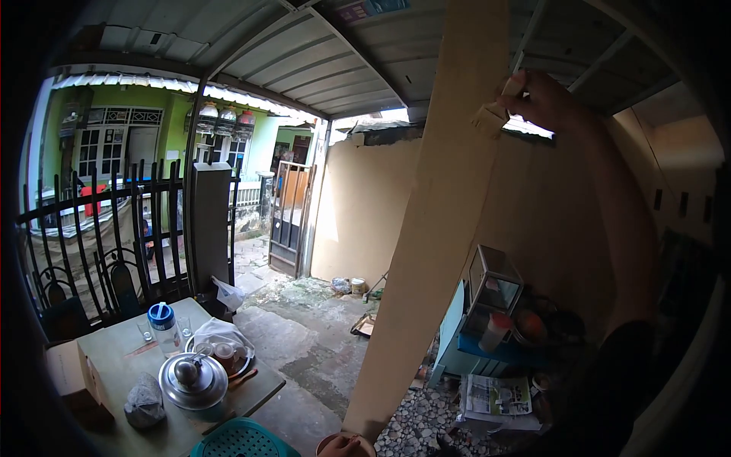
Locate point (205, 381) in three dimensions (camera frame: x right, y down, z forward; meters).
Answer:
(-0.545, 0.513, 0.470)

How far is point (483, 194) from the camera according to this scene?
381 millimetres

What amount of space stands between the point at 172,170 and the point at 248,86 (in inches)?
42.31

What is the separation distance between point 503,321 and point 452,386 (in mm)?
953

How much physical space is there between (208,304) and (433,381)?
82.79 inches

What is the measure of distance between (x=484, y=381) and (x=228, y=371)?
5.696 feet

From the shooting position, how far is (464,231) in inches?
15.83

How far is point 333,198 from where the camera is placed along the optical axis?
3322 mm

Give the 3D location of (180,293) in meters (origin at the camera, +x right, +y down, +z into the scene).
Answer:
(-1.682, 0.620, 1.441)

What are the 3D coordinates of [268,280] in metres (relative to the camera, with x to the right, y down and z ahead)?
(-1.919, 1.050, 3.867)

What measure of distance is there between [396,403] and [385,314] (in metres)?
0.327

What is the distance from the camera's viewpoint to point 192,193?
137.2 centimetres

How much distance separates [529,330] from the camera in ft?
4.309

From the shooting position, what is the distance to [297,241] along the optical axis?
3.846m

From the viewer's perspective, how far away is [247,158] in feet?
18.582

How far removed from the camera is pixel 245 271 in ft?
13.245

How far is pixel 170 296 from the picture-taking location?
4.345ft
